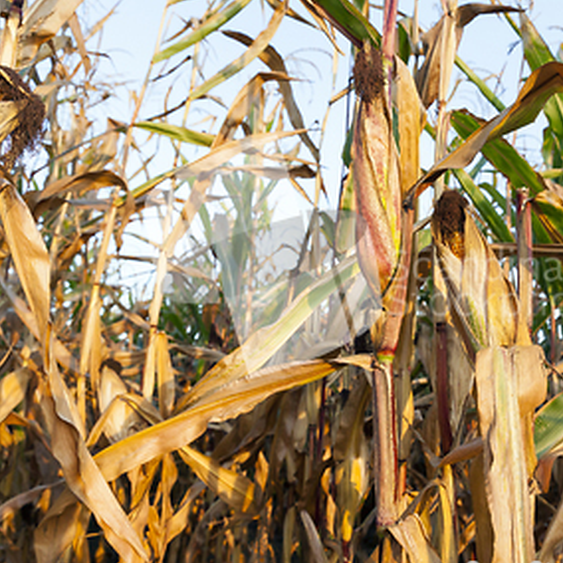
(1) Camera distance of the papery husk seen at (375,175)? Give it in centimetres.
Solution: Approximately 66cm.
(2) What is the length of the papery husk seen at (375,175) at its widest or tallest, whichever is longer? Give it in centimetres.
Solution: Roughly 22cm at its longest.
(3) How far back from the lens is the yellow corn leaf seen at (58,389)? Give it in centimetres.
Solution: Its depth is about 77cm.
